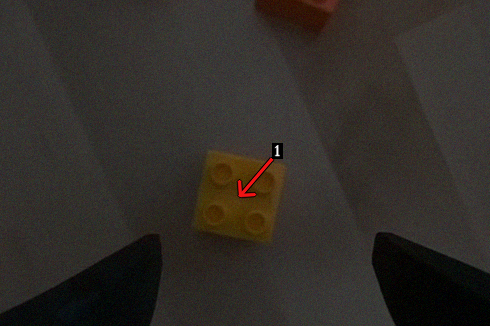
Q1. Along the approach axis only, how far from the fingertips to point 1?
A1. 0.040 meters.

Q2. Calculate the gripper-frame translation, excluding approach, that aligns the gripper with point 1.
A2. 0.008 meters left, 0.005 meters up.

